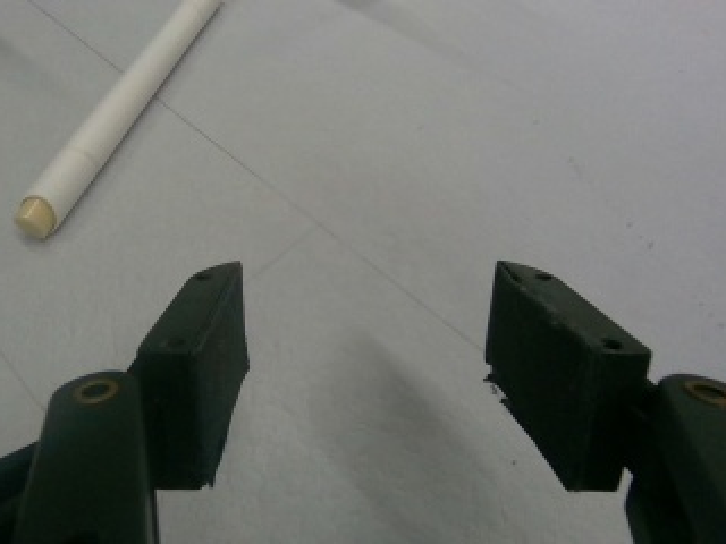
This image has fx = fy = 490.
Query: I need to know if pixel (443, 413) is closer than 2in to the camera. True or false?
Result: False
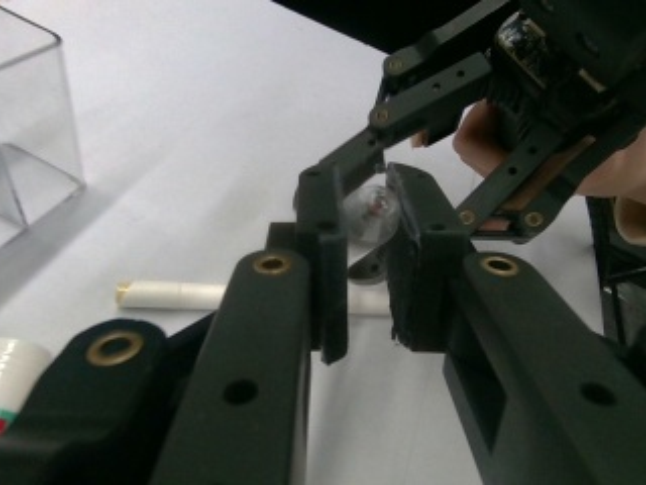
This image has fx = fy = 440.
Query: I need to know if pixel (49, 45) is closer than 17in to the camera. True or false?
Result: True
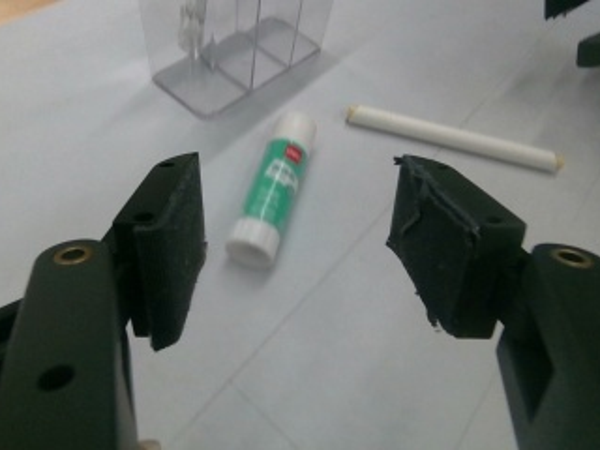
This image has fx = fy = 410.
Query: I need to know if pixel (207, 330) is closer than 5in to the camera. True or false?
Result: False
